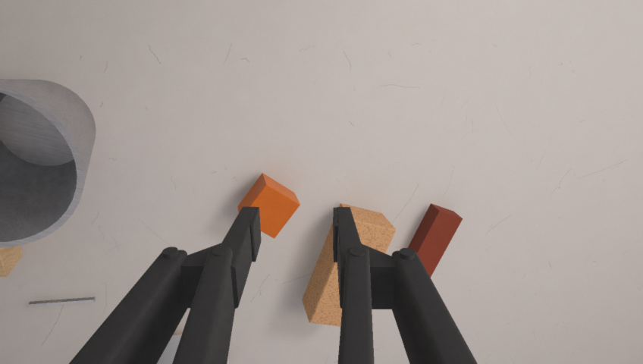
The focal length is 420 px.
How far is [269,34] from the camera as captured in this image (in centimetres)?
26.2

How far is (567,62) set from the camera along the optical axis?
0.324 m

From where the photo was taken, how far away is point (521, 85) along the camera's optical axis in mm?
322

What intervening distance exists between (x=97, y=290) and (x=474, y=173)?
300 millimetres

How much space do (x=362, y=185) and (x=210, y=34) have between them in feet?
0.494

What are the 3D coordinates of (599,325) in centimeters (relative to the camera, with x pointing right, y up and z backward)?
(30.5, -15.7, -45.8)

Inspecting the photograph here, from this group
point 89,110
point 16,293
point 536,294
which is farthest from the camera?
point 536,294

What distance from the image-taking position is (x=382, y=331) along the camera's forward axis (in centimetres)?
38.1

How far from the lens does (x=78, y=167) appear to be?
0.622 feet

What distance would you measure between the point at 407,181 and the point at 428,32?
0.365 ft

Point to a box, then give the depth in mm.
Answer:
(325, 271), 314 mm

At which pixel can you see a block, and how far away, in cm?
(271,203), 28.2 cm

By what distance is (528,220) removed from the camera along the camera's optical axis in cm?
37.5

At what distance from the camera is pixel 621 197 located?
15.47 inches

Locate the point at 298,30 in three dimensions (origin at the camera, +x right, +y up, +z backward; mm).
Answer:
(-15, 96, -266)

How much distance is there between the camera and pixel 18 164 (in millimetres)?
244

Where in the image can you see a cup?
(41, 157)

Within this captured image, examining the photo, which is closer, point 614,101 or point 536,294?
point 614,101
